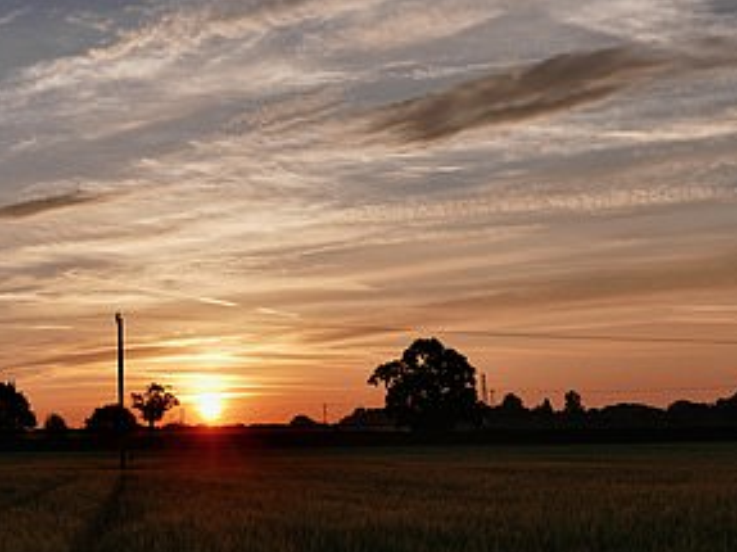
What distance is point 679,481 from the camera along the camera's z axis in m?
36.4

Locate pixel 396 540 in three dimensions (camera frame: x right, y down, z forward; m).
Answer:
(0.30, 3.17, 15.67)

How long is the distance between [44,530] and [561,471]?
29394mm

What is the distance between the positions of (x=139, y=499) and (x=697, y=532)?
60.1 feet

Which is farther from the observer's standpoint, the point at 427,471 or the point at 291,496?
the point at 427,471

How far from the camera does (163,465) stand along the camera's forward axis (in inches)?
2731

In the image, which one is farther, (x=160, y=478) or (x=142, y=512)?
(x=160, y=478)

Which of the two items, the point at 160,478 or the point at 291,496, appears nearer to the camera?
the point at 291,496

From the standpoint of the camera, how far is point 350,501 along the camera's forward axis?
2589cm

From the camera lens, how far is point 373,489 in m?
33.1

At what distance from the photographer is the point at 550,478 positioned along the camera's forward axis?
38.0 meters

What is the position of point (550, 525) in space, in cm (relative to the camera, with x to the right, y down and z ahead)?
(241, 335, 1785)

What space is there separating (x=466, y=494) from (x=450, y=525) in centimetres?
1097

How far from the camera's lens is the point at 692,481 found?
36032 mm

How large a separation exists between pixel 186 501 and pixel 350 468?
27565 mm

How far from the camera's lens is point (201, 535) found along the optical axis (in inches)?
669

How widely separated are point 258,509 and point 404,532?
732 cm

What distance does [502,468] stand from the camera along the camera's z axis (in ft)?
165

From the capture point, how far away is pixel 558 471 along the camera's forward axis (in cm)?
4586

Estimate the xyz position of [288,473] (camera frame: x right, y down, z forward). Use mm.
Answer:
(-3207, 7778, 50522)

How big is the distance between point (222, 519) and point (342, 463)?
45964 mm
